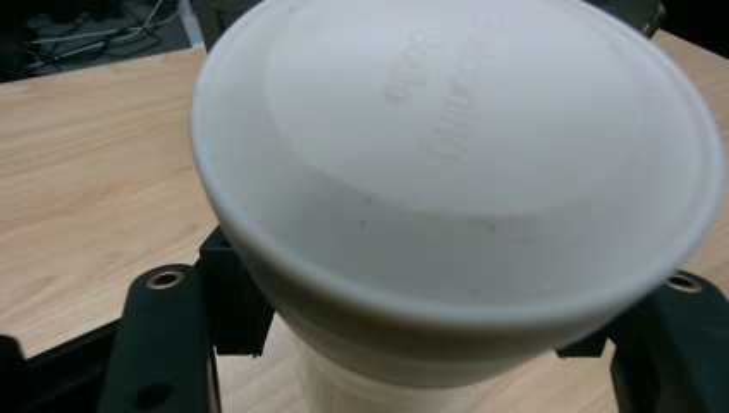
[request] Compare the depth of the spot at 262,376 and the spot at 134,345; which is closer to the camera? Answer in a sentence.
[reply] The spot at 134,345 is nearer the lens.
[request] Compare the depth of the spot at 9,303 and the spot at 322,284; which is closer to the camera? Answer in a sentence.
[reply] The spot at 322,284 is nearer the lens.
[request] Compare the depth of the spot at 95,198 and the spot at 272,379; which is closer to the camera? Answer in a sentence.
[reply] The spot at 272,379 is nearer the lens.
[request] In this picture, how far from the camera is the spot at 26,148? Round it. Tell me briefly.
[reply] Estimated at 27 centimetres.
